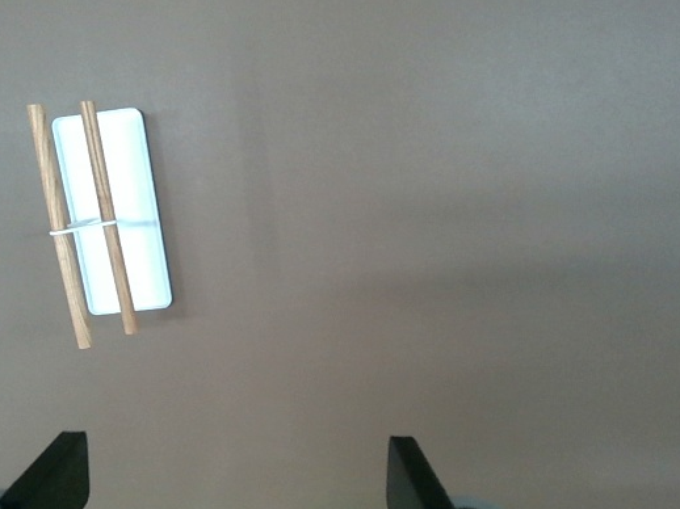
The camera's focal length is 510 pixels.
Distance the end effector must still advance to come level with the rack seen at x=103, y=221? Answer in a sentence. The gripper's remaining advance to be level with the rack seen at x=103, y=221 is 14.2 inches.
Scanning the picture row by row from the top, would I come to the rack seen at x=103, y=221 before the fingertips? Yes.
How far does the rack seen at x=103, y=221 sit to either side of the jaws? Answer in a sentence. Measured left/right from the fingertips, the rack seen at x=103, y=221 sits 6.3 inches left.
